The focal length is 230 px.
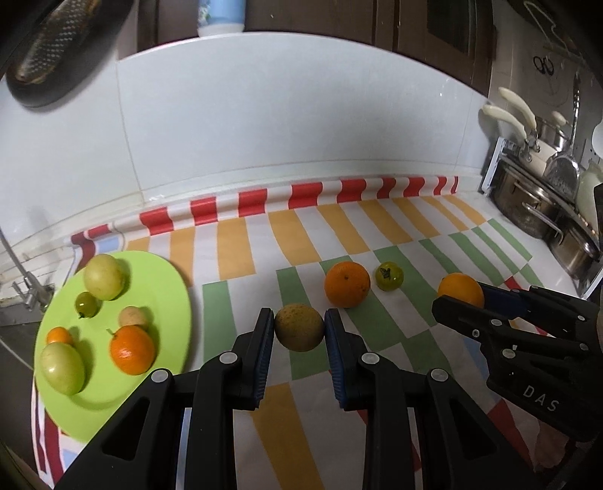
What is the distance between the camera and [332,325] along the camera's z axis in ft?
0.335

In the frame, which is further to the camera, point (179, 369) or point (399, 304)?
point (399, 304)

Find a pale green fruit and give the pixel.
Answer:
[62,368]

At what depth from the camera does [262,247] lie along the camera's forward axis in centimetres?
26.6

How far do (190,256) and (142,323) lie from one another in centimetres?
10.7

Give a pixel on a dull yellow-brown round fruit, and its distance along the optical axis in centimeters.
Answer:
(299,327), 10.8 centimeters

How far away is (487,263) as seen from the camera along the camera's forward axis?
10.24 inches

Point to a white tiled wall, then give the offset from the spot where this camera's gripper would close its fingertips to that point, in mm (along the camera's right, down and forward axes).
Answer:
(283, 124), offset (-20, -203, 133)

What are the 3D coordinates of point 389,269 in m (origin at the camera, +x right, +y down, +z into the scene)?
(0.088, 0.013, 0.213)

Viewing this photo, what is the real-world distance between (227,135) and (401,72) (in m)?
0.274

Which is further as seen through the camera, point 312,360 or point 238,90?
point 238,90

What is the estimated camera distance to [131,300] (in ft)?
0.639

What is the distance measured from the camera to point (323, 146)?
0.989 ft

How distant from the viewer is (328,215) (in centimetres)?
32.1

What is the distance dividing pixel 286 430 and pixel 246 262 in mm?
173

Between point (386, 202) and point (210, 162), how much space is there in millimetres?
277

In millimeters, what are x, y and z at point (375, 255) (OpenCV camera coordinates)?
(90, -1, 263)

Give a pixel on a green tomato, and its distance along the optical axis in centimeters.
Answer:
(389, 276), 21.2 centimeters

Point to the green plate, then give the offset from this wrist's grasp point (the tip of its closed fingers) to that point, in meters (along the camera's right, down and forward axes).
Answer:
(165, 286), offset (-0.130, -0.005, 0.068)

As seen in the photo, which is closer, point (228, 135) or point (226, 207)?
point (228, 135)

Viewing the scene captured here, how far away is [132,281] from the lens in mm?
207

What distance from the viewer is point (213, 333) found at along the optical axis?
0.183 metres
